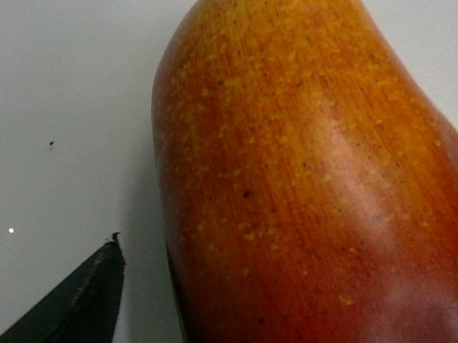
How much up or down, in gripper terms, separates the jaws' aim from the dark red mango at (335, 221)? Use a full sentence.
Viewed through the wrist-mounted camera, the dark red mango at (335, 221) is displaced vertically from the gripper's boresight by 0.031 m up.
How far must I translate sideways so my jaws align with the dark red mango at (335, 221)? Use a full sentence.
Measured sideways from the fingers, the position of the dark red mango at (335, 221) is 0.002 m to the right.
